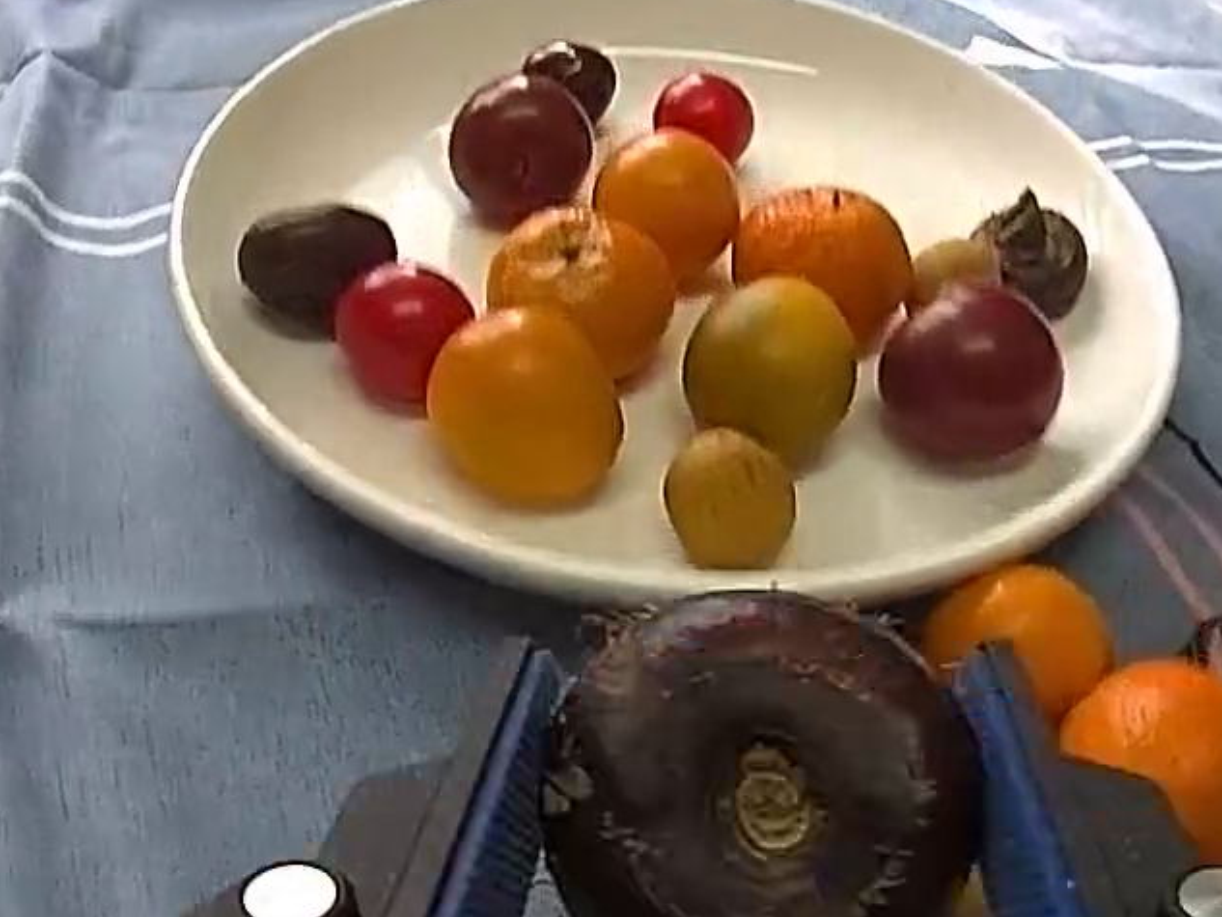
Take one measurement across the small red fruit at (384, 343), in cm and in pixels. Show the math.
Physical size ≈ 2.9 cm
Edge pixels: (361, 385), (427, 269)
Size in the image = √((427 - 361)² + (385 - 269)²) = 133 px
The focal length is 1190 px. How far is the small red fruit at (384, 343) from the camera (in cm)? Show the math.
Distance = focal length × physical size / size in the image = 1190 × 2.9 / 133 = 25.9 cm
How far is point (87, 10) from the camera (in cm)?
37.6
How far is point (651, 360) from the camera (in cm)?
28.6
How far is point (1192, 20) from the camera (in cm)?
53.5
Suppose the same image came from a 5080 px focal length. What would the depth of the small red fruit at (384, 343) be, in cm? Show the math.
Distance = focal length × physical size / size in the image = 5080 × 2.9 / 133 = 110.8 cm
